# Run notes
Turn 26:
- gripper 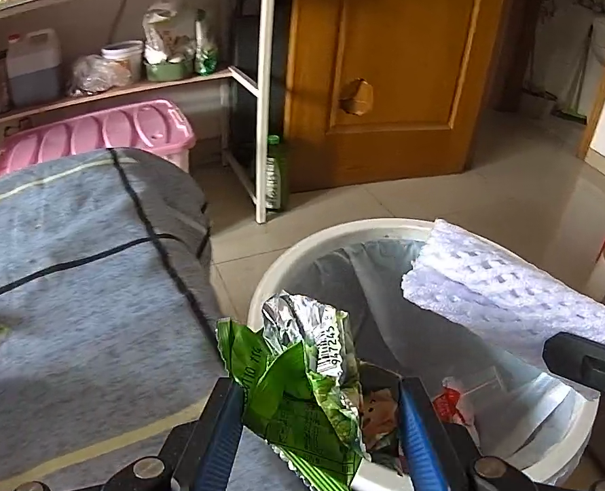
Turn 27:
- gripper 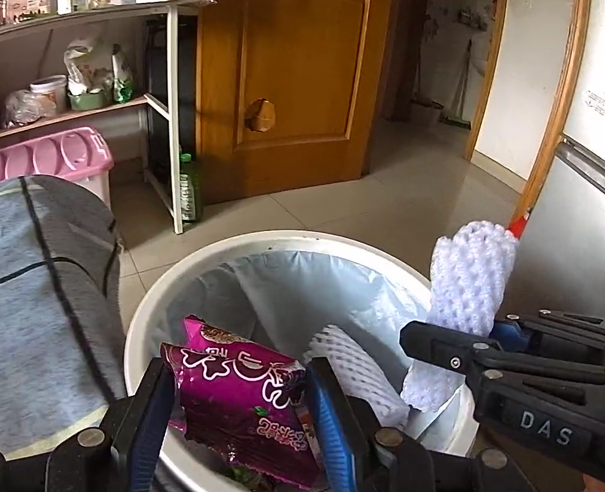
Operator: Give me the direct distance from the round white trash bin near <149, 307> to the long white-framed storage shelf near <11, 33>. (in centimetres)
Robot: 87.5cm.
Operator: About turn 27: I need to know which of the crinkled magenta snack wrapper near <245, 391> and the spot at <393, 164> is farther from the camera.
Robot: The spot at <393, 164>.
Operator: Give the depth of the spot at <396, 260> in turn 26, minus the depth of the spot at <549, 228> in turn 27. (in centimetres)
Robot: -18.0cm.
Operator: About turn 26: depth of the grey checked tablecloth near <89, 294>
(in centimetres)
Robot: 25.7cm.
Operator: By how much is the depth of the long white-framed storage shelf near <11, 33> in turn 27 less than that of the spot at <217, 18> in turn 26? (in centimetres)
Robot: 62.6cm.
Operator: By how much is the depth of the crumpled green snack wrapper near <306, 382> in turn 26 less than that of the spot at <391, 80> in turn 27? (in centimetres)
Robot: 246.3cm.
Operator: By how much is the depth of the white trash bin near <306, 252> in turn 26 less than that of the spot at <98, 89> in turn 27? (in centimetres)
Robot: 64.8cm.
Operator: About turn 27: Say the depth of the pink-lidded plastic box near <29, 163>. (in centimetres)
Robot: 78.0cm.
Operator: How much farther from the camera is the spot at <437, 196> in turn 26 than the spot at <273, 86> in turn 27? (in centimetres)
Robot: 27.0cm.
